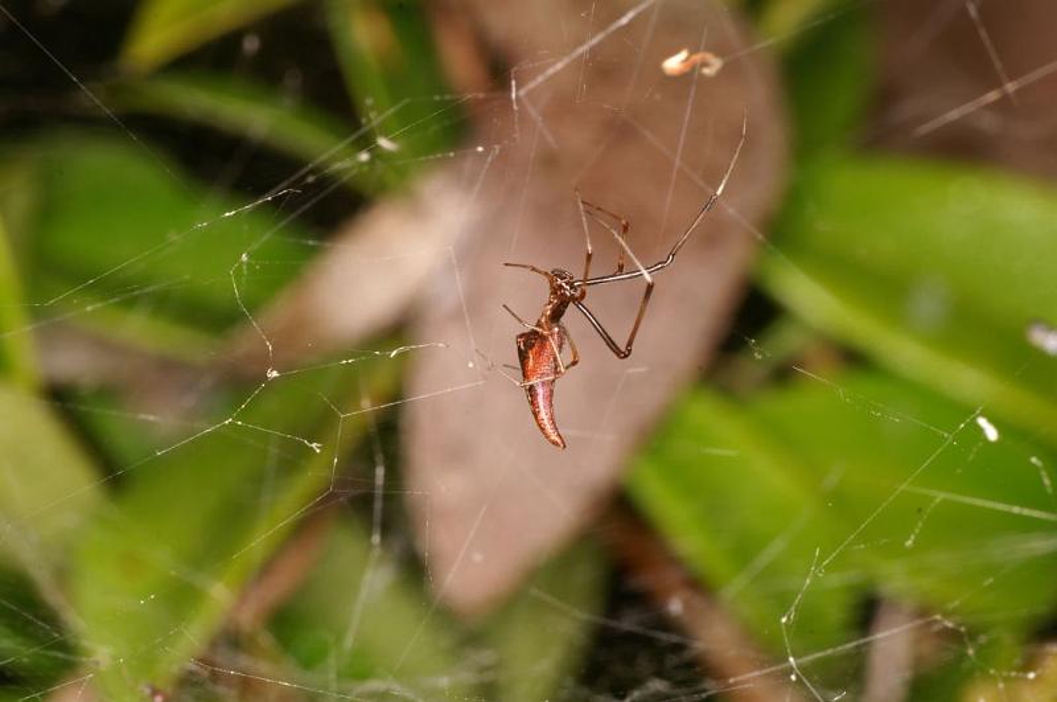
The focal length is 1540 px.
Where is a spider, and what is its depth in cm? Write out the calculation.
Pixel: (575, 294)
Edges: (525, 391), (747, 117)
Span in the image = sqrt((747 - 525)**2 + (391 - 117)**2) = 353 px
Actual span ~ 1.1 cm
Depth = focal length * actual span / span in the image = 1540 * 1.1 / 353 = 4.8 cm
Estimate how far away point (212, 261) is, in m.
0.054
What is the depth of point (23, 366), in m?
0.051
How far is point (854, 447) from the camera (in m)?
0.053
